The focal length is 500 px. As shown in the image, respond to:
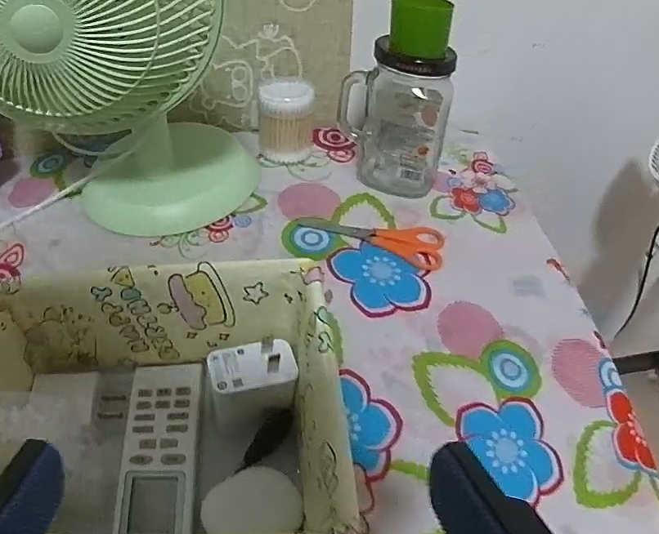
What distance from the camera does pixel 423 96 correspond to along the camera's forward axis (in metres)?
0.406

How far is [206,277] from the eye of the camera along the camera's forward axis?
26.5cm

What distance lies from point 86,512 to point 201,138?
14.75 inches

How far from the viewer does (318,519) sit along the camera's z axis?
0.203 metres

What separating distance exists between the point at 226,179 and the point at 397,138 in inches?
6.29

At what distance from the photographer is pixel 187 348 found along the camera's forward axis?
294 mm

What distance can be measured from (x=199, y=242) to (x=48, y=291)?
0.576ft

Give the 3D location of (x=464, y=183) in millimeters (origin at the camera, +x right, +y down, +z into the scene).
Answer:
(143, -88, 511)

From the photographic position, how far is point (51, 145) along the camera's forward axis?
516 millimetres

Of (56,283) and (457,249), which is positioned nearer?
(56,283)

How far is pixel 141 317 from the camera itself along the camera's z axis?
0.275m

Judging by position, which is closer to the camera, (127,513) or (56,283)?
(127,513)

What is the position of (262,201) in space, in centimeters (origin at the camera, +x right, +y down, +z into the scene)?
(-6.1, -6.1, 46.1)

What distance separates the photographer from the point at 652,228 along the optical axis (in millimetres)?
805

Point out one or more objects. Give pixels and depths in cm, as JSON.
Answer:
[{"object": "white plug adapter", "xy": [250, 376], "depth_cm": 25.8}, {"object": "grey remote control", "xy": [159, 446], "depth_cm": 25.7}, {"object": "green desk fan", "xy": [78, 28], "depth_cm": 24.5}]

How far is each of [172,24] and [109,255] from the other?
216 mm

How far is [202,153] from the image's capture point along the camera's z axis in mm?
474

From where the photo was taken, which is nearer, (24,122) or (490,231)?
(24,122)
